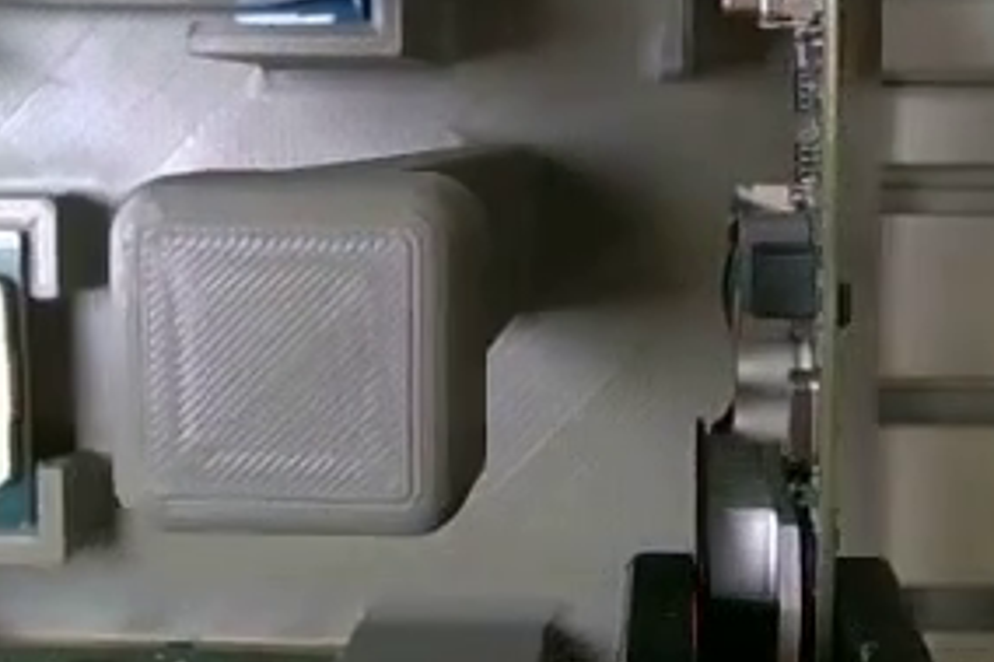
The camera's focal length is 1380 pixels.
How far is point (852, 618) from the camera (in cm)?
13.3
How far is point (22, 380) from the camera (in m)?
0.24
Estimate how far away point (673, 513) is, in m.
0.25
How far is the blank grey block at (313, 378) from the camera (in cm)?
10.8
